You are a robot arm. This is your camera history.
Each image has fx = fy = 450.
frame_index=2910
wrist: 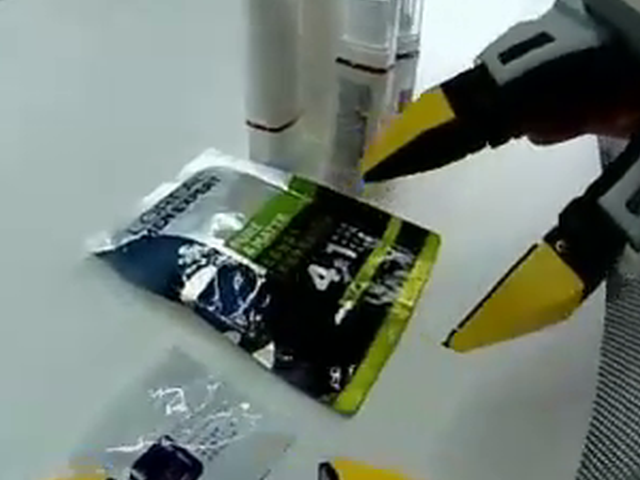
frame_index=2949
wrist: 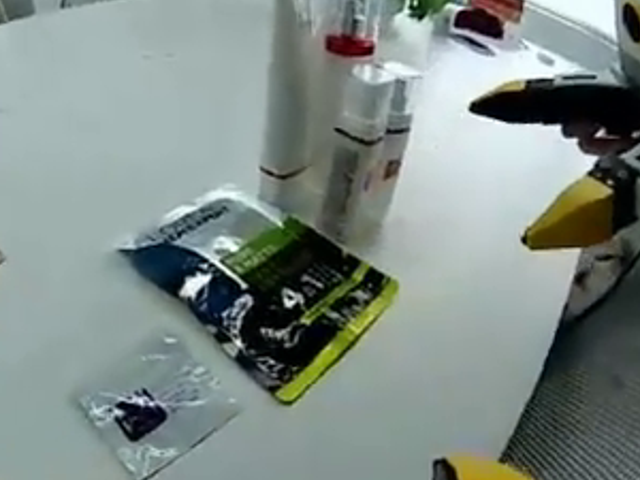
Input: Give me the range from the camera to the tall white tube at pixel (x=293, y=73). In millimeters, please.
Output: That's 277 mm.
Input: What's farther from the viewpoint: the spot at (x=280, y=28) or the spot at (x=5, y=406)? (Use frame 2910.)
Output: The farther one is the spot at (x=280, y=28).
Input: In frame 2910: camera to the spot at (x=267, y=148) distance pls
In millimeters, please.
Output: I'd say 271 mm.
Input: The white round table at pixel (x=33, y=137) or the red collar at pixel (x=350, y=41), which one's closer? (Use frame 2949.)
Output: Looks like the red collar.
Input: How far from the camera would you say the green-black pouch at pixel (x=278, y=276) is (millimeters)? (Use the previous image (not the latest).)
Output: It's 216 mm away.
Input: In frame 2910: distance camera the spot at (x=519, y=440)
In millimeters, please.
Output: That's 174 mm.
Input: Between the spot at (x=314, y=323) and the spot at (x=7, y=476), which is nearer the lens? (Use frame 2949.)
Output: The closer one is the spot at (x=7, y=476).
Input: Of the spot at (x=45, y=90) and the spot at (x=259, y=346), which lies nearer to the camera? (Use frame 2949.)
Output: The spot at (x=259, y=346) sits closer.
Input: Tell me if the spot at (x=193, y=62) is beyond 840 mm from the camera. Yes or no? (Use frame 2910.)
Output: no
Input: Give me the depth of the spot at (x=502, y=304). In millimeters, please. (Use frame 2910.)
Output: Maybe 135 mm.
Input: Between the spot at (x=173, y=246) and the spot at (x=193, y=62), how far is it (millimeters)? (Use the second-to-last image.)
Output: roughly 264 mm
